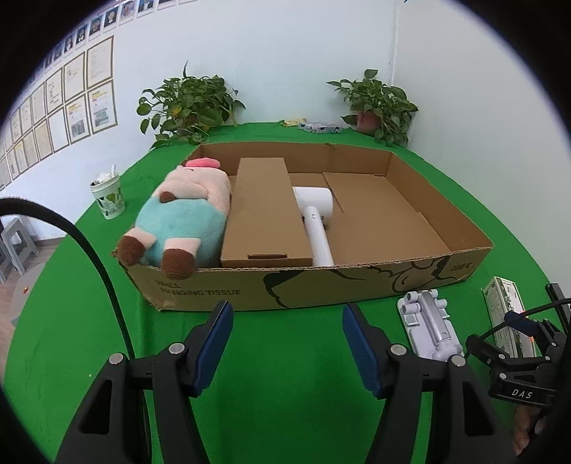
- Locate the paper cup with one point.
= (106, 196)
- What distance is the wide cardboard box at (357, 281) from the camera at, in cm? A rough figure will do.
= 19
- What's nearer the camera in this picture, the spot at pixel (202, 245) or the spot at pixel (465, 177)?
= spot at pixel (202, 245)
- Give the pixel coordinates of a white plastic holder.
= (428, 328)
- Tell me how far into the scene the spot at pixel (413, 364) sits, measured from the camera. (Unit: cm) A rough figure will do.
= 6
